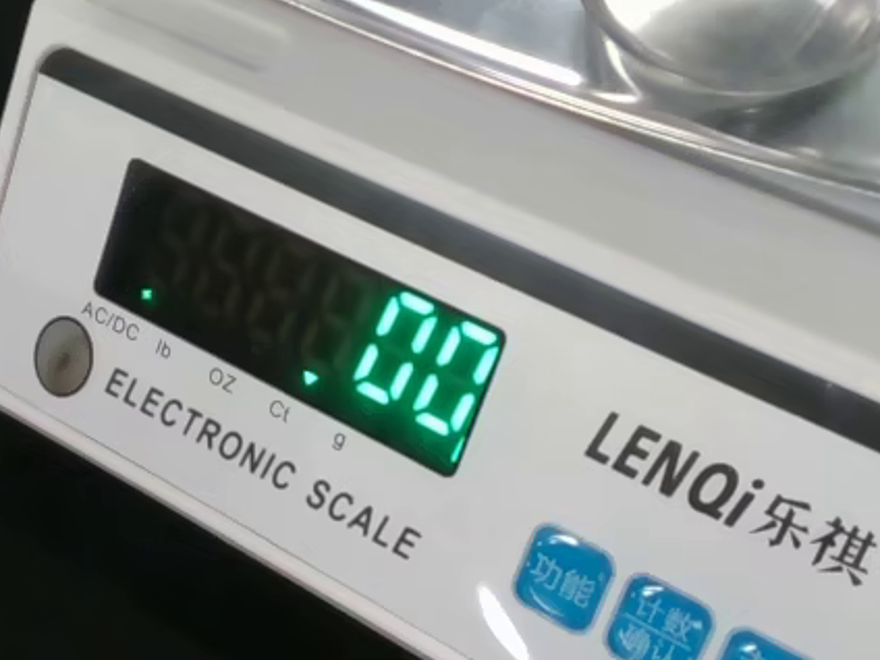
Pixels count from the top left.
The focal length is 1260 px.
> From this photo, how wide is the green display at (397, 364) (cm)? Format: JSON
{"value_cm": 2.5}
